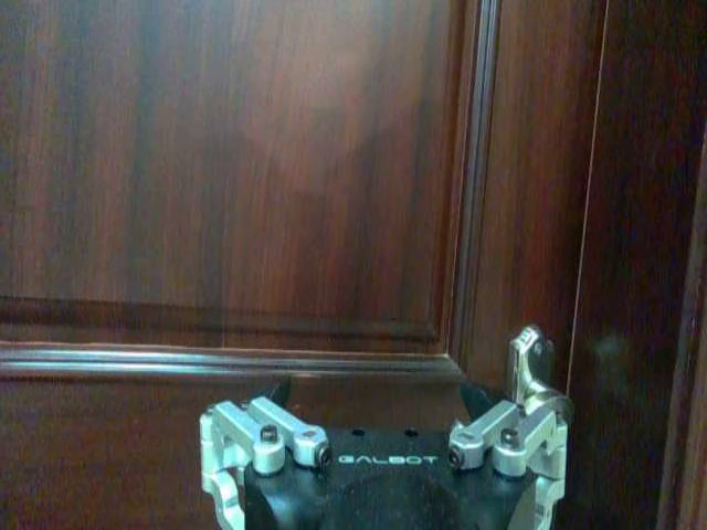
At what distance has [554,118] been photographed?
0.348 meters

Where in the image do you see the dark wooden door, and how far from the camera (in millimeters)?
(244, 167), 295 millimeters

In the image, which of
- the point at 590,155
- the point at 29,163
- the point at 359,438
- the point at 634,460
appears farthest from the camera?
the point at 590,155

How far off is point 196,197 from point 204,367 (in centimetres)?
10.6

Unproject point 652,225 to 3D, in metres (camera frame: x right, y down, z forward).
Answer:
(0.246, -0.026, 0.297)

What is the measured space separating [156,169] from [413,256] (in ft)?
0.735

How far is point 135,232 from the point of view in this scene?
28.1 centimetres

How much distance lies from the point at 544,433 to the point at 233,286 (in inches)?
9.64

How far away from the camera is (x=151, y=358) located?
290 millimetres

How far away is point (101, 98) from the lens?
269 mm

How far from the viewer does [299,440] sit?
12.6 centimetres

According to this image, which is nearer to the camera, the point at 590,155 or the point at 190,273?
the point at 190,273

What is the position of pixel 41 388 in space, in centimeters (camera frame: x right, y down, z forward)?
(-24.5, 7.0, 27.1)

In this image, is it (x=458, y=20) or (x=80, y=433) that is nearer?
(x=80, y=433)

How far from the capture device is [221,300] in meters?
0.299

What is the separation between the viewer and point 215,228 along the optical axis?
0.294m

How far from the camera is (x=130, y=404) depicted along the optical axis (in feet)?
0.938

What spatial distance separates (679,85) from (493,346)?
21.9cm
